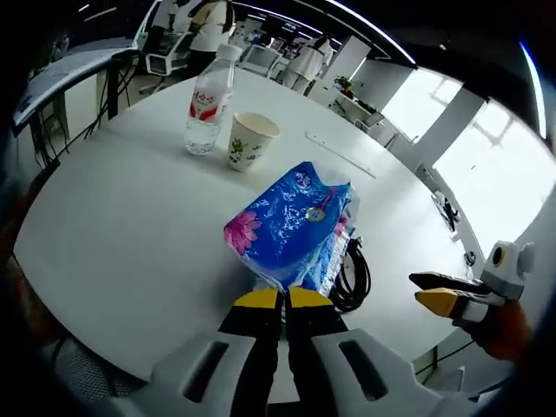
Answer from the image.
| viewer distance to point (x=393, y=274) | 31 centimetres |
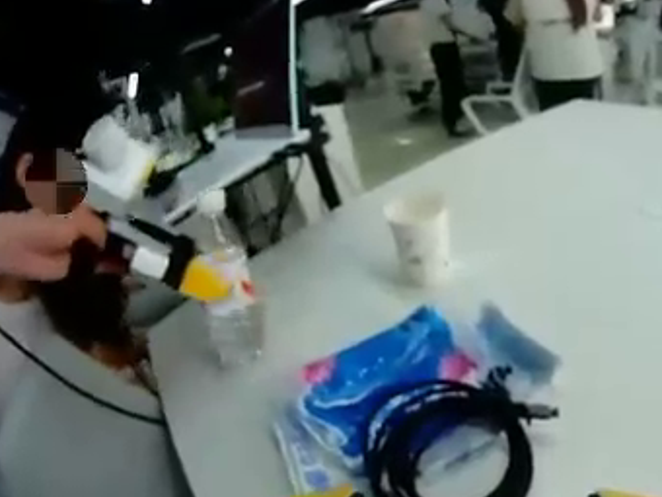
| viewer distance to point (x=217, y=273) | 37 centimetres |
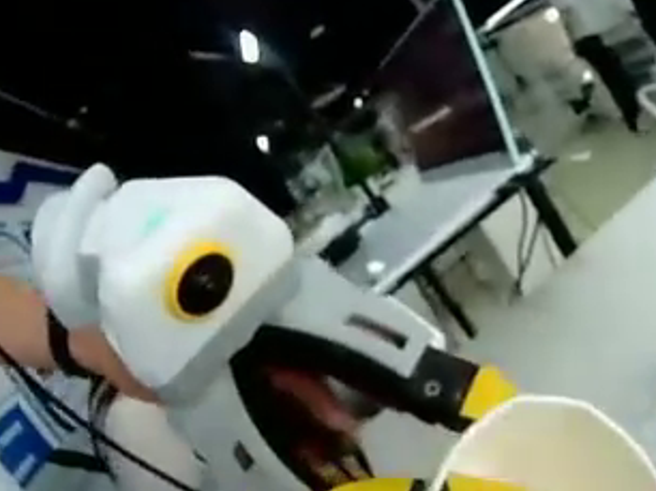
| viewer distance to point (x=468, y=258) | 204 centimetres |
